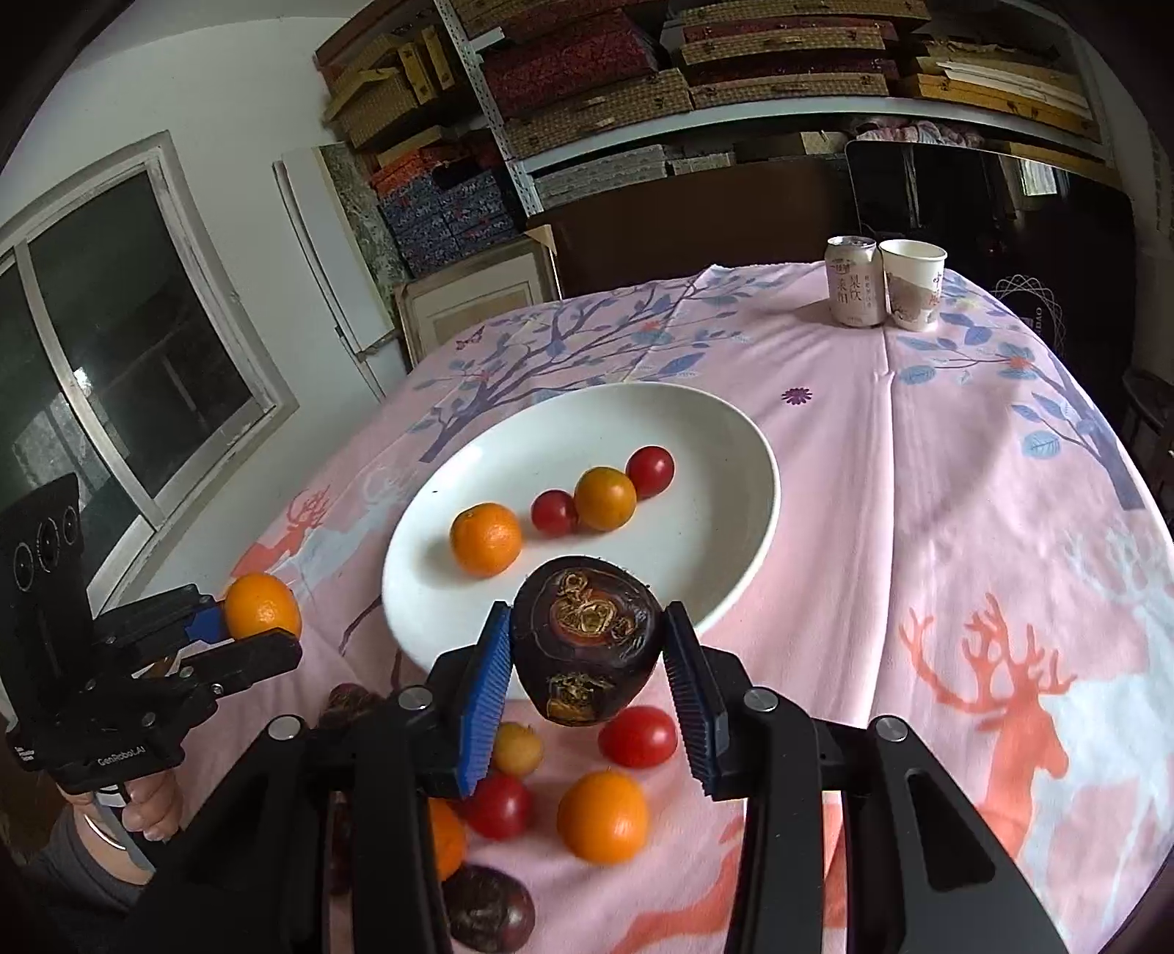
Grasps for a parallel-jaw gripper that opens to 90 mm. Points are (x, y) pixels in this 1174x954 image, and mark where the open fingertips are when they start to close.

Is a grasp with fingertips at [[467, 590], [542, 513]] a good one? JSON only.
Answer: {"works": false, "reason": "blocked"}

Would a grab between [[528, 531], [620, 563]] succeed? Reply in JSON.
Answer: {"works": false, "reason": "finger_hits_object"}

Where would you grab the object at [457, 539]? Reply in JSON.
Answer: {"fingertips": [[455, 576], [538, 533]]}

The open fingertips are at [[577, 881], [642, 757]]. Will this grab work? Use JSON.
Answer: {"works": true}

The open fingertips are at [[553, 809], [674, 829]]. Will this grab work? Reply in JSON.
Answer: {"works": true}

